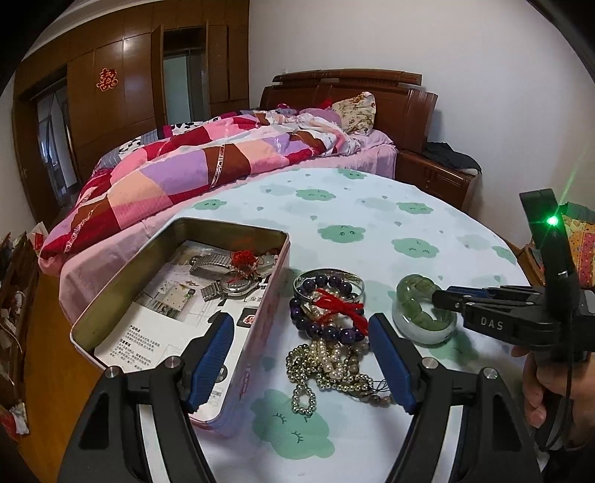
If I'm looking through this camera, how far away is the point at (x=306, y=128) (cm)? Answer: Roughly 117.6 centimeters from the viewpoint.
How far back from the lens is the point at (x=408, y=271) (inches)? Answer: I'd say 9.8 inches.
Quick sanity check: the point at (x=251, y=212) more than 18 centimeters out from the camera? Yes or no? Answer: yes
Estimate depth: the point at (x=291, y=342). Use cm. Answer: 18.4 centimeters from the camera.
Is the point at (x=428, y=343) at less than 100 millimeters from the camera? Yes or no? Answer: no
